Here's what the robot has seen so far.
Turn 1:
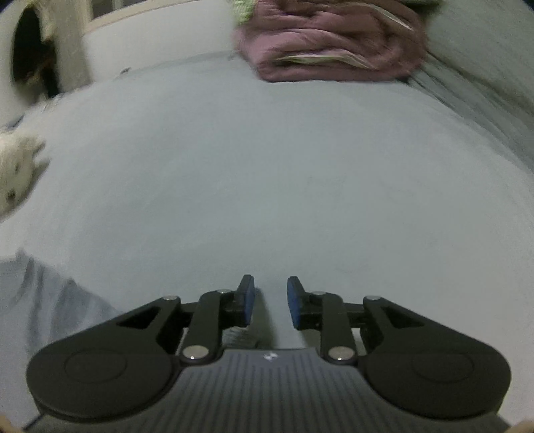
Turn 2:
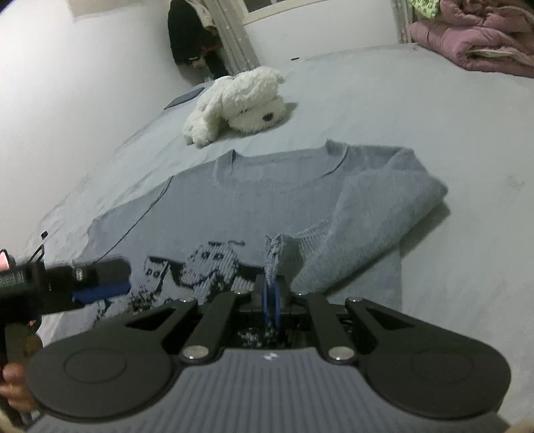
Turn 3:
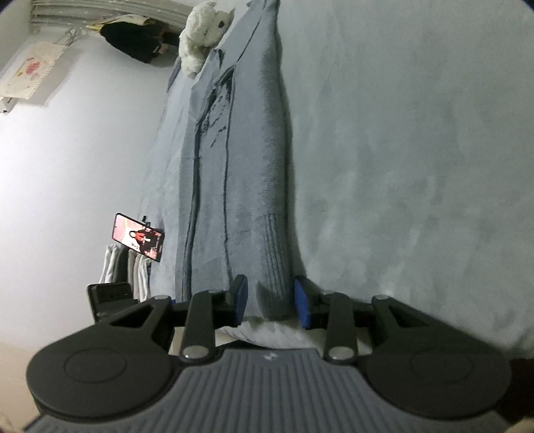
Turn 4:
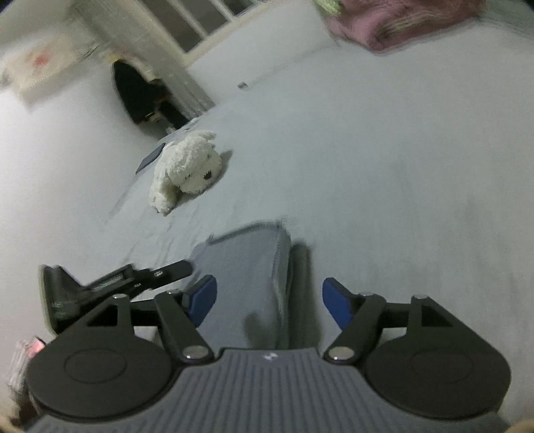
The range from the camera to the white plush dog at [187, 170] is 50.8cm.
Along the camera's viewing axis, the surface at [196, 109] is 221.7cm out.
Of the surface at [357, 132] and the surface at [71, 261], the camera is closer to the surface at [357, 132].
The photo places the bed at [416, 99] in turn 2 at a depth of 34.6cm.
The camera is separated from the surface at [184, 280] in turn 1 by 16.0cm.
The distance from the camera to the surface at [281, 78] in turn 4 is 89.8cm.
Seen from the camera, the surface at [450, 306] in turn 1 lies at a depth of 13.0cm.
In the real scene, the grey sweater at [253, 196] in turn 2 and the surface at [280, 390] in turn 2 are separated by 24.3cm, point to point.
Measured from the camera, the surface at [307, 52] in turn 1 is 49.2cm away.
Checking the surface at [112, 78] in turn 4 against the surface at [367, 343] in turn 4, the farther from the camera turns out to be the surface at [112, 78] in turn 4.
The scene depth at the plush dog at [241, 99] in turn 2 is 40.5cm.
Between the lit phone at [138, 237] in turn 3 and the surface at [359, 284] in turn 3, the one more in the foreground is the surface at [359, 284] in turn 3.
